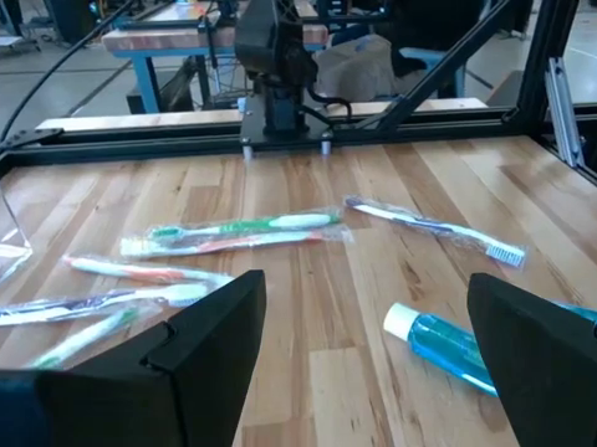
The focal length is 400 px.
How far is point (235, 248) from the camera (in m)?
0.382
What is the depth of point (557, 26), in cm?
52.9
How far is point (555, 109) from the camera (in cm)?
54.7
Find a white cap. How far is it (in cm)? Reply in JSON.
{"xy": [399, 318], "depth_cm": 28.8}
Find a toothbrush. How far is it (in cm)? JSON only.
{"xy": [501, 252], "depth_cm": 36.7}
